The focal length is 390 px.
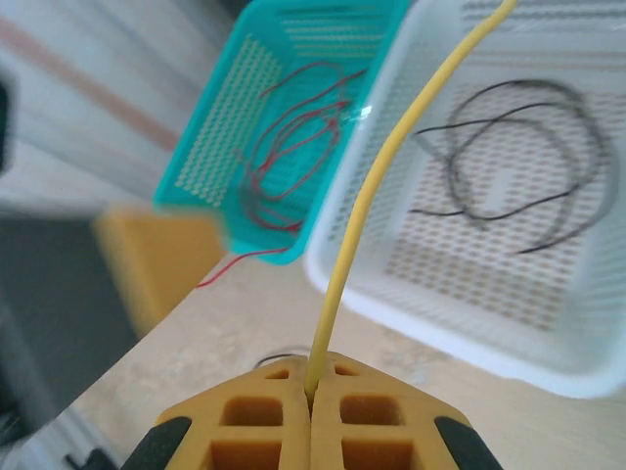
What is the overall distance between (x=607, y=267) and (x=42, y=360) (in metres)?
0.380

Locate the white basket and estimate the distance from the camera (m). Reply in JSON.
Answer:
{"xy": [450, 323], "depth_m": 0.326}

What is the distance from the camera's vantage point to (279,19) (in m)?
0.561

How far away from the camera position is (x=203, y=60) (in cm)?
76.6

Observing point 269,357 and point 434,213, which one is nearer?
point 434,213

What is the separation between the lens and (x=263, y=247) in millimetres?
419

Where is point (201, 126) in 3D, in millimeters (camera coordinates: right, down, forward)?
(-155, -150, 545)

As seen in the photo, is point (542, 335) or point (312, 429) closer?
point (312, 429)

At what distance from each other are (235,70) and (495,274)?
445 mm

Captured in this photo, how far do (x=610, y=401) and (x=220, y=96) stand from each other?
0.563m

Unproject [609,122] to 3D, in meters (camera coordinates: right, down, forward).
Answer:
(0.298, -0.109, 0.380)

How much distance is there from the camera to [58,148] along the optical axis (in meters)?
0.612

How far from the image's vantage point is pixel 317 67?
0.597 meters

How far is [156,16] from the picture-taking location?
0.666 m

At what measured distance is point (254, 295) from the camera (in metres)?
0.526

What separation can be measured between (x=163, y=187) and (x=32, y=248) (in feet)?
1.486

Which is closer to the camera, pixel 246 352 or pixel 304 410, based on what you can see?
pixel 304 410

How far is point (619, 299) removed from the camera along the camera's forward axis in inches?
10.82
